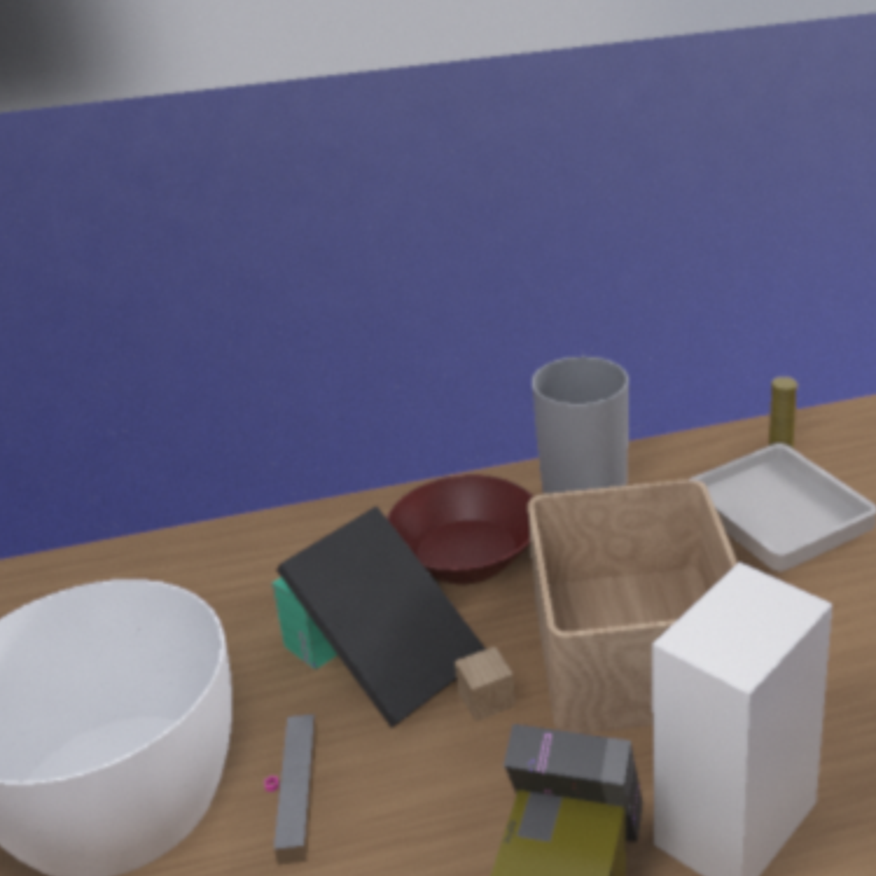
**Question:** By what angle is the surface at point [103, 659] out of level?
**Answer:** about 78 deg

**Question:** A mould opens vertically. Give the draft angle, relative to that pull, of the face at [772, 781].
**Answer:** about 0 deg

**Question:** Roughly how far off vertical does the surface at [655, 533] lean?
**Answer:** about 0 deg

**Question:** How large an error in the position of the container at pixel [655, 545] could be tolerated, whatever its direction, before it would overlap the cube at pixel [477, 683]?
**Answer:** about 2.7cm

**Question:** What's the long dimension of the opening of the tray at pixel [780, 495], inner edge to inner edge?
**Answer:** about 12.9cm

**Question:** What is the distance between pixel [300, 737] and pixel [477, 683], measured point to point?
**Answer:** about 13.6cm

